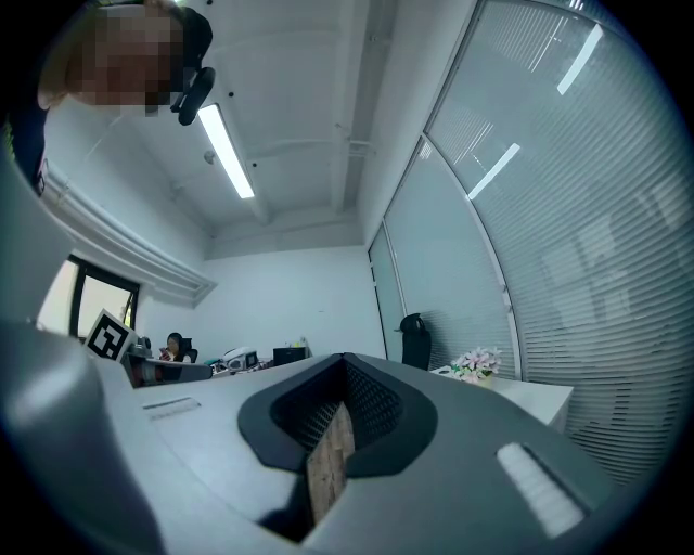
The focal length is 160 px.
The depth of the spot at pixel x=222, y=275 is 2.54 m.
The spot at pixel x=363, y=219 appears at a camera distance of 2.82 m.
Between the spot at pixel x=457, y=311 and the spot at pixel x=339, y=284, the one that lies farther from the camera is the spot at pixel x=339, y=284.
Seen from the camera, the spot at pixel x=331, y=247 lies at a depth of 2.89 m.
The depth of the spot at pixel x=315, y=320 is 2.47 m.
